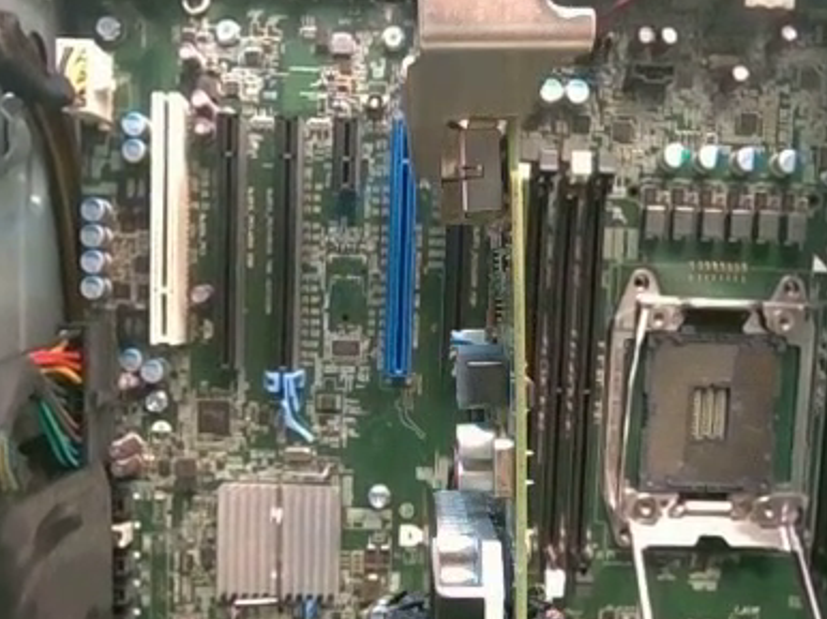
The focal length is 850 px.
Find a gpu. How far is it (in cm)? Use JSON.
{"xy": [470, 592], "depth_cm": 12.6}
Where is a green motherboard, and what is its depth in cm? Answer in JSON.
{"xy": [303, 281], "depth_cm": 30.5}
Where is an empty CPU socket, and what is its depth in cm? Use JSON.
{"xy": [714, 416], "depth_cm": 31.3}
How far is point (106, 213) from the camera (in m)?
0.297
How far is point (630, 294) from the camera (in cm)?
30.8
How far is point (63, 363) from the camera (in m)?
0.274
